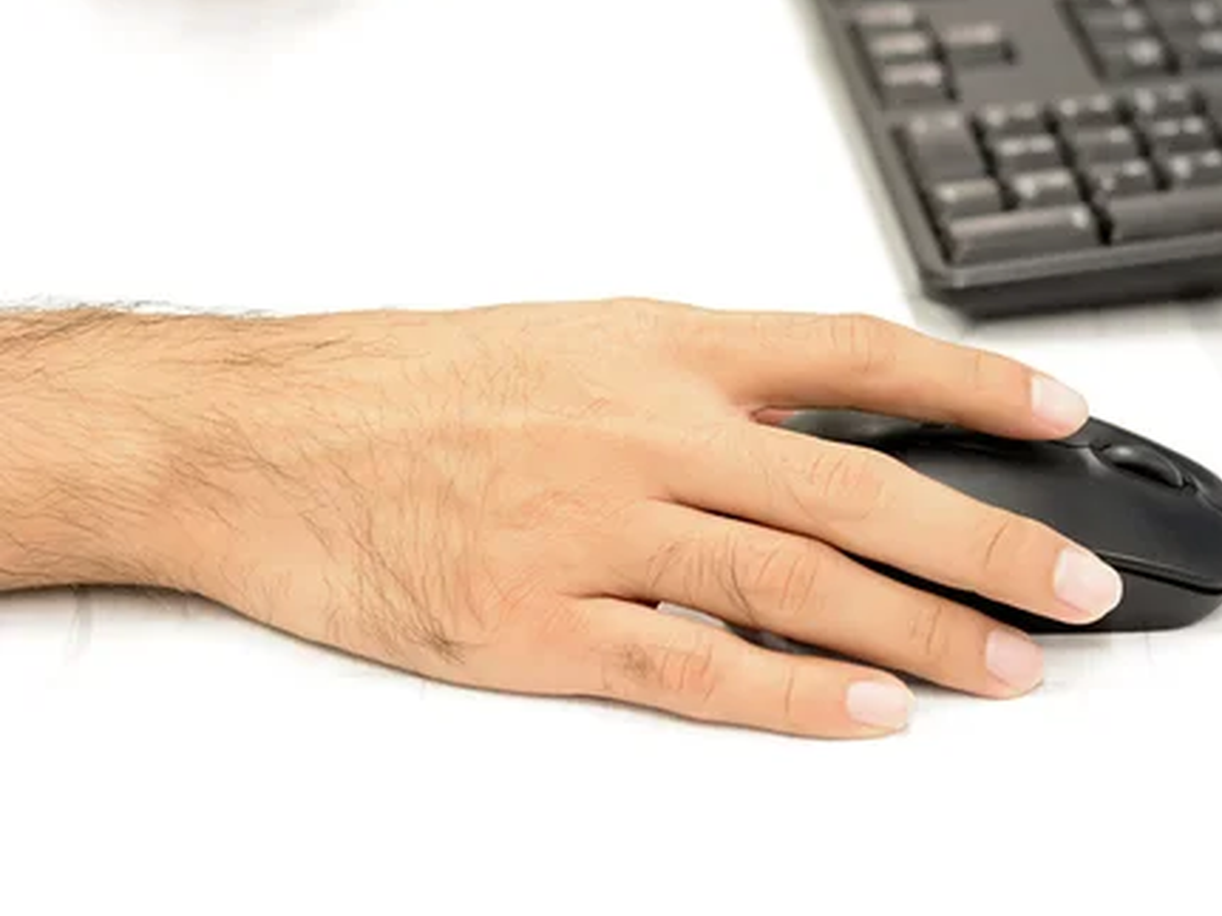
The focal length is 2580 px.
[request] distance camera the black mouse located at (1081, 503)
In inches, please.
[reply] 20.6
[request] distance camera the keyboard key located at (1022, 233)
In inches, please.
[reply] 23.3
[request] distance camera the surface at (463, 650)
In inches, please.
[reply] 20.1
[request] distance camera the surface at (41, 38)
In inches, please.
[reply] 26.5
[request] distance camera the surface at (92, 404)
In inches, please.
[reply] 21.4
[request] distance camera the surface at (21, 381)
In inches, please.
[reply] 21.5
